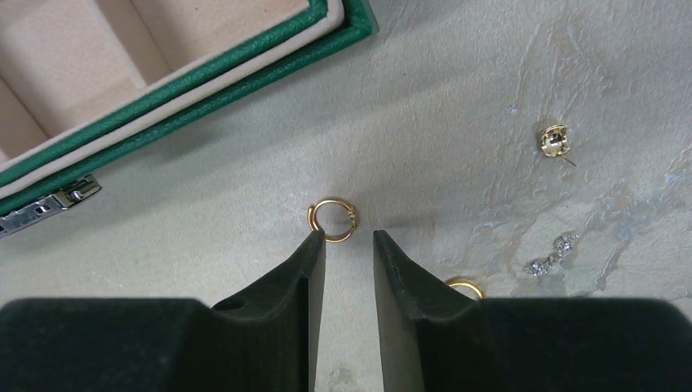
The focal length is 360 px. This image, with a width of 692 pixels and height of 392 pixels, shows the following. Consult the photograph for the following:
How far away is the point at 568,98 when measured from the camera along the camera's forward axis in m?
0.129

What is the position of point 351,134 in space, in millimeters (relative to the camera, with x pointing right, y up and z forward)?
(-1, 27, 143)

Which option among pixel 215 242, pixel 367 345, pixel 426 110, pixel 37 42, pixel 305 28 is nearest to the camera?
pixel 305 28

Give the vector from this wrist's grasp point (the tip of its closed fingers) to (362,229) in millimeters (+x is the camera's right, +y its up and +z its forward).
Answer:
(6, 3, 11)

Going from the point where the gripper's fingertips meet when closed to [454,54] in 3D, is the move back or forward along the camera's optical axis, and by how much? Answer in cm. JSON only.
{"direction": "back", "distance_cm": 2.3}

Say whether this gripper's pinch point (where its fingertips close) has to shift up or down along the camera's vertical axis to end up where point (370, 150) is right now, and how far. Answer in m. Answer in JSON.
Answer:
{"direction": "up", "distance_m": 0.036}

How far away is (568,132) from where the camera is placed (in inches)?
5.31

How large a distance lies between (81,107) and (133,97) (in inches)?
1.33

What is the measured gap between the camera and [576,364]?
0.100ft

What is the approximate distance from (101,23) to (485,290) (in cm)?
17.2

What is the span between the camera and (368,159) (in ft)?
0.481

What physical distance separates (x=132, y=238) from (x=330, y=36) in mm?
155

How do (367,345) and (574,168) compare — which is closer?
(574,168)

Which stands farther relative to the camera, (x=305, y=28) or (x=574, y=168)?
(x=574, y=168)

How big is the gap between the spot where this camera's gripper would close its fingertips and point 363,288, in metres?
0.038

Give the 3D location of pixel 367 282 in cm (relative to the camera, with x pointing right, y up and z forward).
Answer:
(0.7, -3.9, 17.4)

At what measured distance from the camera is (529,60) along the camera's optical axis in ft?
0.411

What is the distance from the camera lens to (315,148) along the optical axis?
14.6 cm

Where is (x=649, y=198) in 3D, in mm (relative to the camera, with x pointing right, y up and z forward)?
(121, 2, 143)

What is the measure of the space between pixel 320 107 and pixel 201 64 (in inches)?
2.51

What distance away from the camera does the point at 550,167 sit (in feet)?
0.463

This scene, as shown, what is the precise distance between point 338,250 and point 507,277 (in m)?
0.081

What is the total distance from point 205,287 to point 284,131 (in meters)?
0.097

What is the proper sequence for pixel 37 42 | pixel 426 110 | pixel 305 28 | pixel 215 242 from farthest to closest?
1. pixel 215 242
2. pixel 426 110
3. pixel 37 42
4. pixel 305 28

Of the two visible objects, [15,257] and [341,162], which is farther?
[15,257]

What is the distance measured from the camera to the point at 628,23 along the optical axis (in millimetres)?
118

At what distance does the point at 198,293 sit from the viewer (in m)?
0.187
